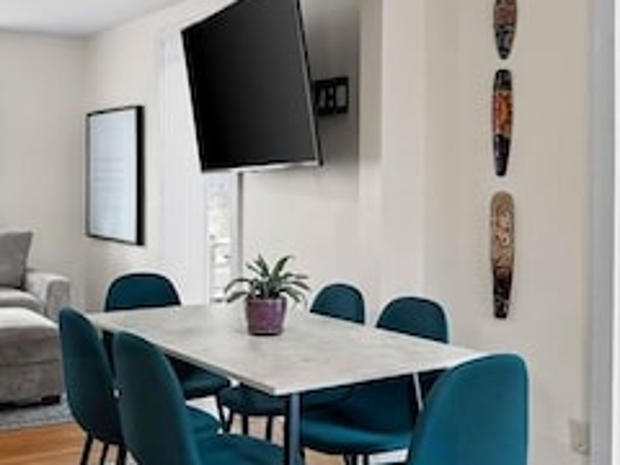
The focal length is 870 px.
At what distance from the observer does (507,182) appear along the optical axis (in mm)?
3450

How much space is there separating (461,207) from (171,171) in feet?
8.53

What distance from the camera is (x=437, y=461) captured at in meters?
2.09

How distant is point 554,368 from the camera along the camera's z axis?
3.29 meters

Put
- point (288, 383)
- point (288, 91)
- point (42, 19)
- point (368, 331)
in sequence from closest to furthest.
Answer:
point (288, 383), point (368, 331), point (288, 91), point (42, 19)

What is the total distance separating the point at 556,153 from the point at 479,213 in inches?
18.2

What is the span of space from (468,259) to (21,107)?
4557mm

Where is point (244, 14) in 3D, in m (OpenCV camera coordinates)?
(-0.30, -1.00, 3.91)

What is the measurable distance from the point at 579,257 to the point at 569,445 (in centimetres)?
69

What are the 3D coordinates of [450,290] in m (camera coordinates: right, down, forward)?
(0.59, 0.24, 3.76)

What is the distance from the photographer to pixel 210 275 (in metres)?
5.54

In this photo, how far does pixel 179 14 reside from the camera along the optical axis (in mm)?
5505

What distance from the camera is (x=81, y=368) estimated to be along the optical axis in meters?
2.77

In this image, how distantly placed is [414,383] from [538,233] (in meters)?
0.95

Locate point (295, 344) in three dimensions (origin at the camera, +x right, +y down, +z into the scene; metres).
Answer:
(-0.05, 0.35, 2.76)

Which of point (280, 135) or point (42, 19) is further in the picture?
point (42, 19)

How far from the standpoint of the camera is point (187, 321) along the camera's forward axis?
318 centimetres

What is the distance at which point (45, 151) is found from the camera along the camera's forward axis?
23.1ft

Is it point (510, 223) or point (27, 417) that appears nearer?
point (510, 223)

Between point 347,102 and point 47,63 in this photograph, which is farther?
point 47,63

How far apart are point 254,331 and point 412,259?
1.15 m

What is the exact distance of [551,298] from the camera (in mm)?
3287

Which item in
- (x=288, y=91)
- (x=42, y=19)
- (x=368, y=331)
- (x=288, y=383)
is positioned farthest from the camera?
(x=42, y=19)
